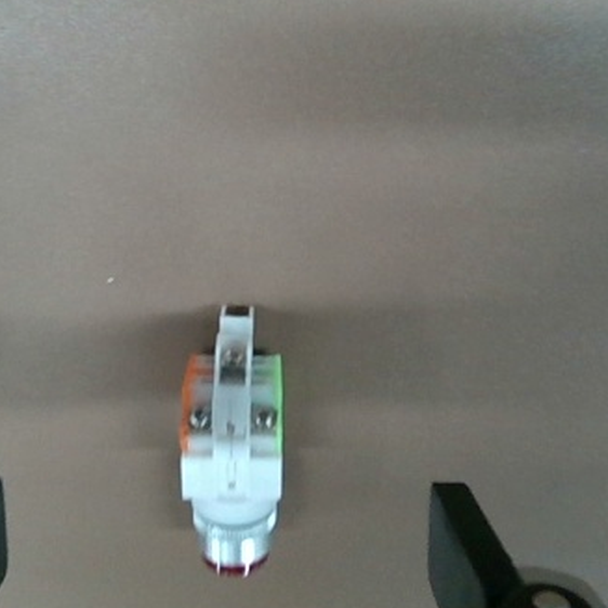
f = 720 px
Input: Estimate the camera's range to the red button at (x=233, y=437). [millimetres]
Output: Approximately 209 millimeters.
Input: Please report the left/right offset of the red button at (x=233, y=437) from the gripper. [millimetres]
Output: Around 2 millimeters to the right.
